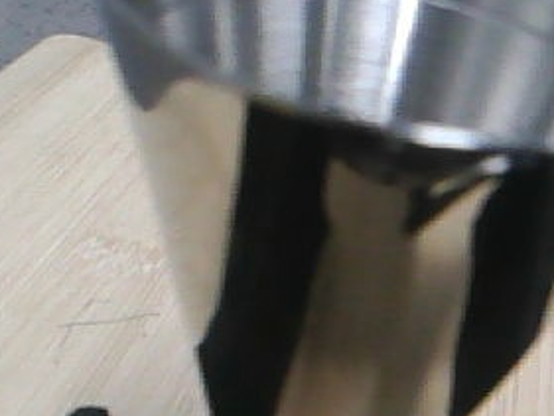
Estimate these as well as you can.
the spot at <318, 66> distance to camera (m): 0.104
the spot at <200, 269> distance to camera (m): 0.079
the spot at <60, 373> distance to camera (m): 0.202
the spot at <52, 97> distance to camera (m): 0.294
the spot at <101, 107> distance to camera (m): 0.293
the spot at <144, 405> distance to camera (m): 0.198
